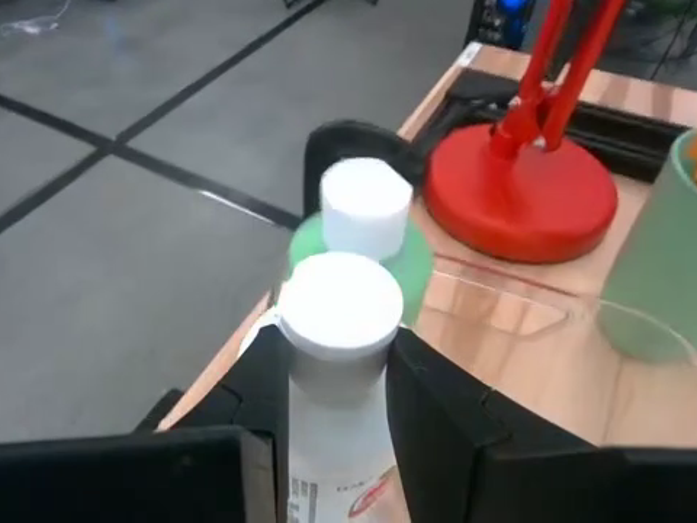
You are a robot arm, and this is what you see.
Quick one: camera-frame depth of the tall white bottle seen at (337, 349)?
Measured from the camera, the tall white bottle seen at (337, 349) is 3.6 inches away.
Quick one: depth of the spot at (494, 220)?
Measured from the camera, the spot at (494, 220) is 14.0 inches away.
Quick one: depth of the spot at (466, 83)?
Measured from the camera, the spot at (466, 83) is 18.9 inches away.
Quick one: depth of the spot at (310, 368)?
Measured from the camera, the spot at (310, 368) is 3.2 inches away.
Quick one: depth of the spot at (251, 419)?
Measured from the camera, the spot at (251, 419) is 2.5 inches away.
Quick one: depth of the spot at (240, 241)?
Measured from the camera, the spot at (240, 241) is 58.8 inches away.
